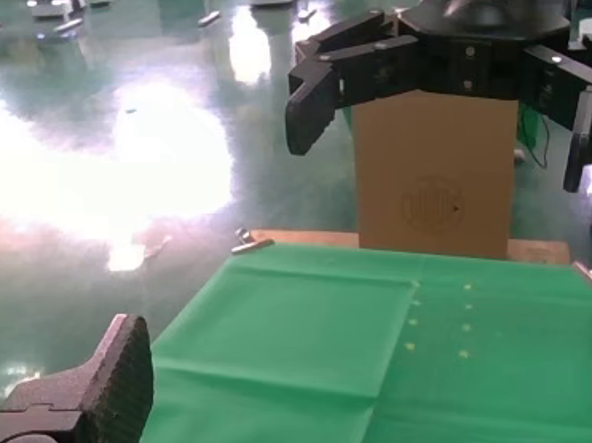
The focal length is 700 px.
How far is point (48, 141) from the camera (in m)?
3.32
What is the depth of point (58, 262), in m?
2.43
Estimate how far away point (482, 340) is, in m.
0.91
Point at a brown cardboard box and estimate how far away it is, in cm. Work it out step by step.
Position in the image: (431, 137)
Opposite edges: (357, 167), (513, 178)
Size in the image = sqrt((513 - 357)**2 + (178 - 167)**2) = 156 px
Real size ~ 33.5 cm
Depth = focal length * real size / size in the image = 700 * 33.5 / 156 = 150.3 cm
